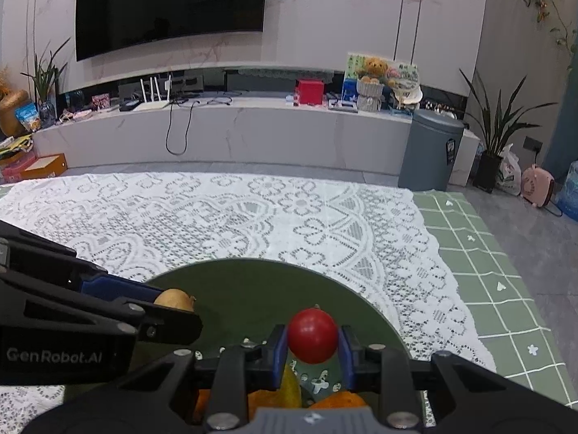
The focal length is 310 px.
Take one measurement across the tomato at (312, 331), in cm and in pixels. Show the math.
True size ≈ 2.8 cm
Opposite edges: (312, 308), (312, 363)
Size in pixels = 363 - 308 = 55 px
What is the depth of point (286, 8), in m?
1.181
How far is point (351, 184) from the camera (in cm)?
50.4
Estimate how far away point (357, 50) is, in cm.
134.2
